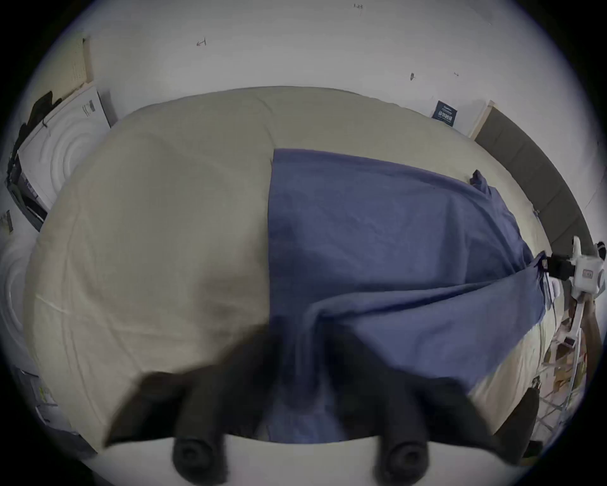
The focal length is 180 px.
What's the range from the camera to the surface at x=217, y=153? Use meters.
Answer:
0.228 meters
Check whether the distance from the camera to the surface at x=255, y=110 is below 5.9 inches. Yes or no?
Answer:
no
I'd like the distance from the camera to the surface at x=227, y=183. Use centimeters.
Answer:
19.7 centimeters
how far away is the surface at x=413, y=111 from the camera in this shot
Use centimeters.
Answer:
60.3 centimeters
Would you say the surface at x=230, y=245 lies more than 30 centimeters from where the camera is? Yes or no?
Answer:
no
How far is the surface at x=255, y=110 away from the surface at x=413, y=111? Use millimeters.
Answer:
761 millimeters
